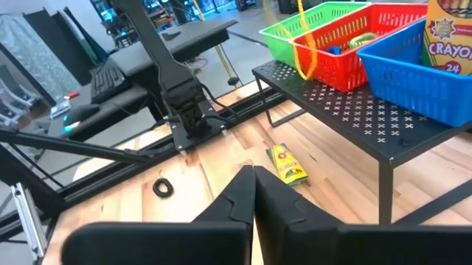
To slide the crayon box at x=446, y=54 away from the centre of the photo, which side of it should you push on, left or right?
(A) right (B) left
B
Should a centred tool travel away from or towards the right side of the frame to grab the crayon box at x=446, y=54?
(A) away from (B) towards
B
